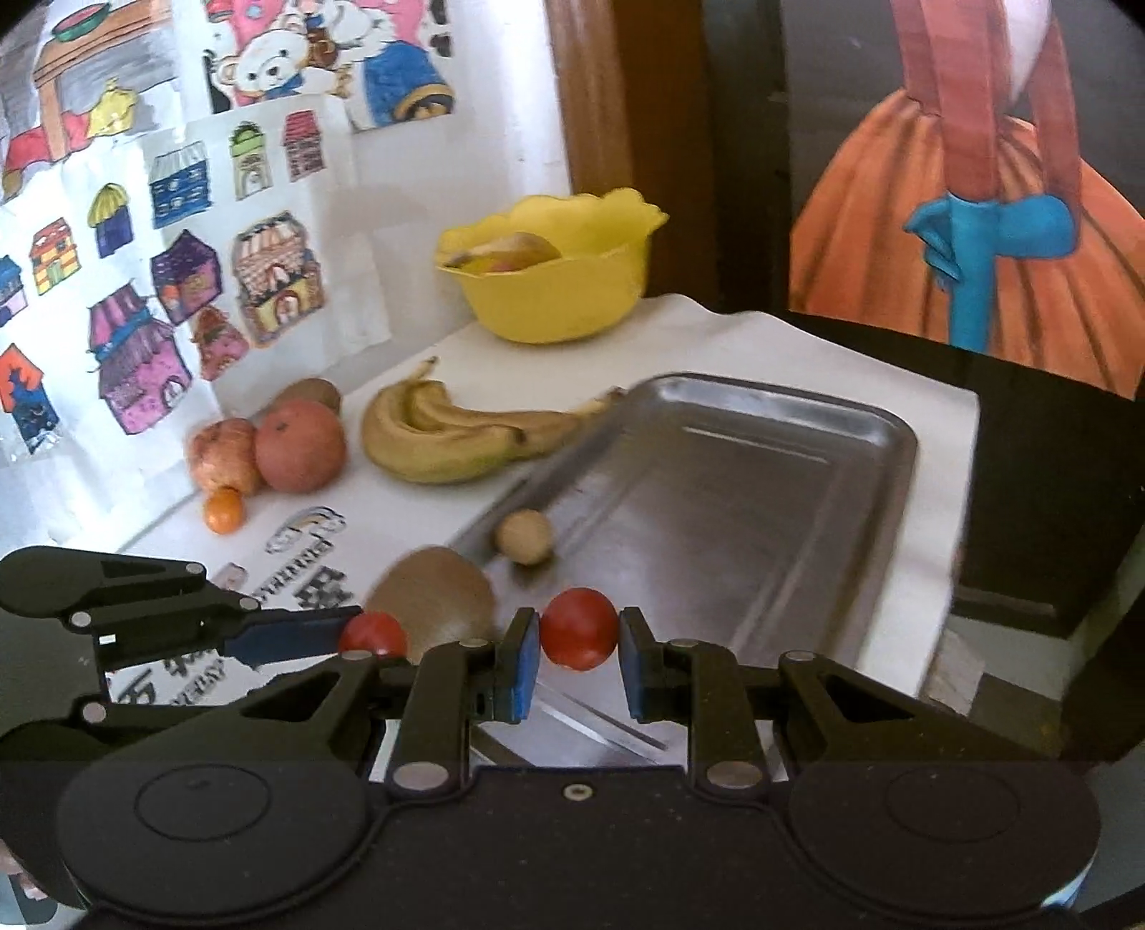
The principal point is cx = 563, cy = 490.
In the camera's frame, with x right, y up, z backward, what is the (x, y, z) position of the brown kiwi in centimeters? (-6.0, -4.4, -21.3)
